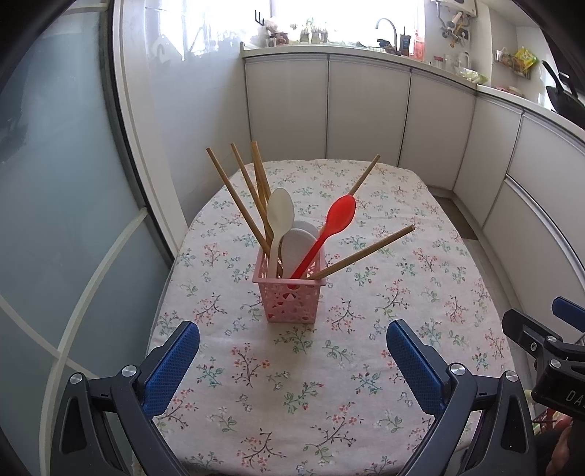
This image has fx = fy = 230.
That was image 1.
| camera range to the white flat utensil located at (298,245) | 26 cm |
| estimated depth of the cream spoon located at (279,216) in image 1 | 25 cm |
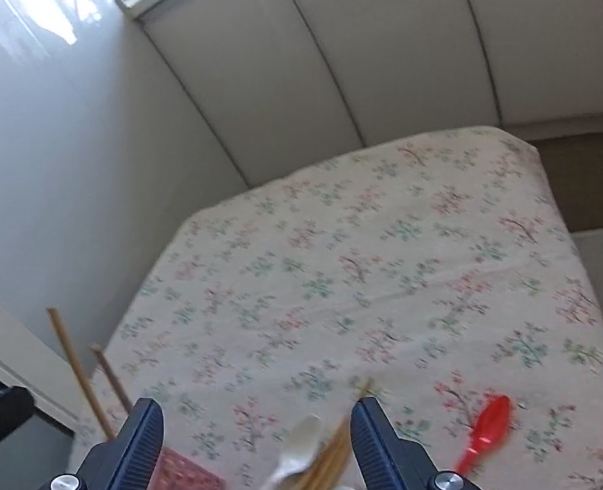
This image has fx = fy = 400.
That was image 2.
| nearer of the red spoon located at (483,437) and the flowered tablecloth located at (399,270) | the red spoon |
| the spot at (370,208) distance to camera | 53 cm |
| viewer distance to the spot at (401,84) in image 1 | 75 cm |
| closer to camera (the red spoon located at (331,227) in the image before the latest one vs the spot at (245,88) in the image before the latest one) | the red spoon located at (331,227) in the image before the latest one |
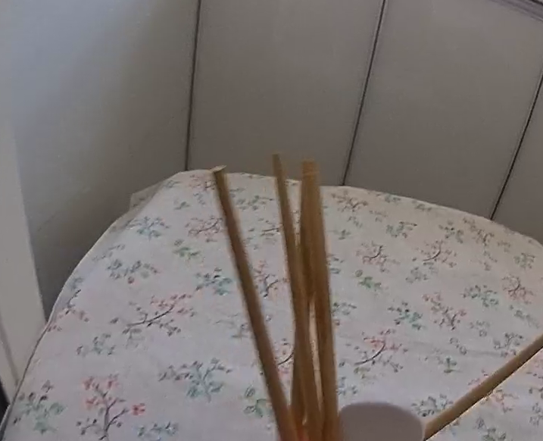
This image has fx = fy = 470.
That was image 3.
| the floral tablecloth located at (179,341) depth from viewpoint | 38 cm |
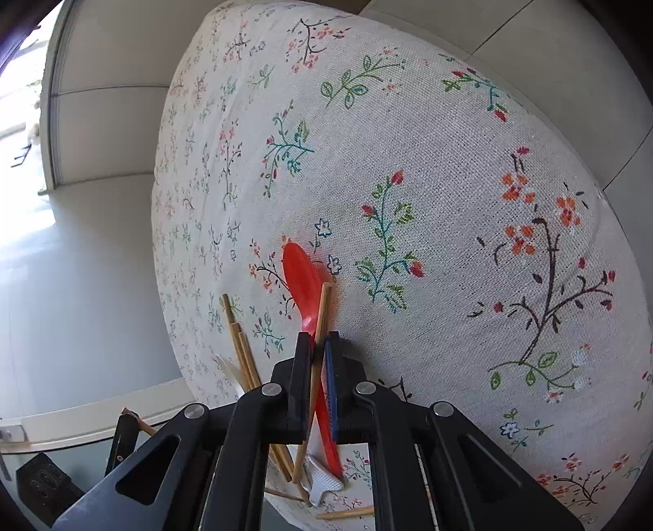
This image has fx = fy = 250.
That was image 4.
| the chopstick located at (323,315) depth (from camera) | 12 cm |
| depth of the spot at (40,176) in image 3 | 54 cm |
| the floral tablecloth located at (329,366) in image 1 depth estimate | 27 cm |
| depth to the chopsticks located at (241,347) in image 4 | 21 cm |
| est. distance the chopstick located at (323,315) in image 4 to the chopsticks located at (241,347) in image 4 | 13 cm |
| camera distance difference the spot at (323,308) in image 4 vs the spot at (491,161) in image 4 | 6 cm |
